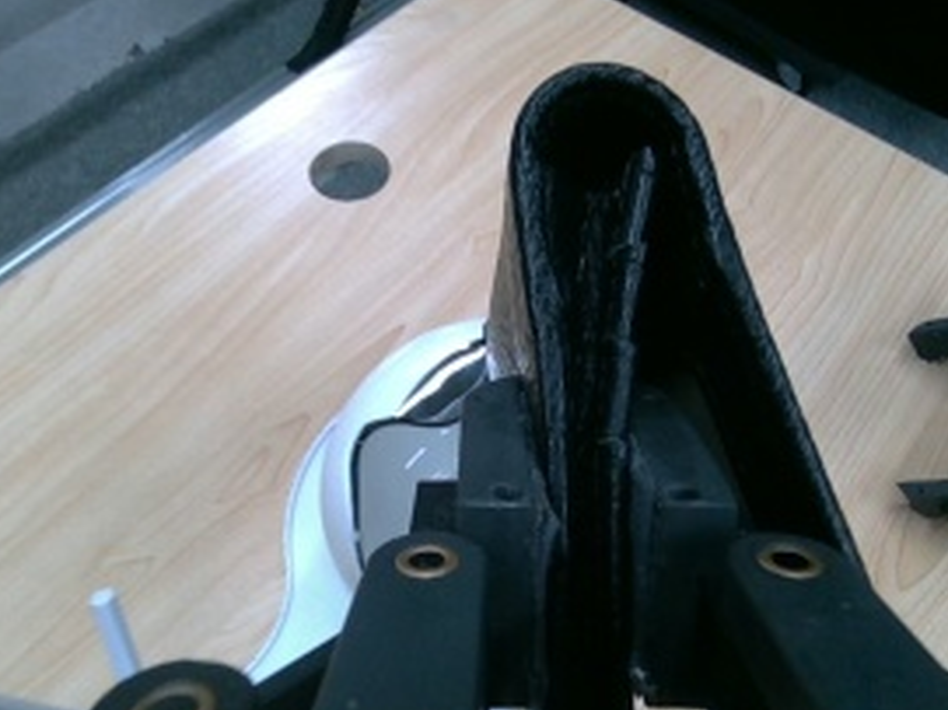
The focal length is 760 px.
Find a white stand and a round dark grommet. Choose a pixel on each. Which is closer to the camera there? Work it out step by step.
White stand: at (348, 487), depth ≈ 26.0 cm
Round dark grommet: at (348, 173), depth ≈ 46.5 cm
Depths: 26.0 < 46.5
Closer: white stand
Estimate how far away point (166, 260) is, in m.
0.430
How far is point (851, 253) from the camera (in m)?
0.450
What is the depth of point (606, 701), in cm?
8.4
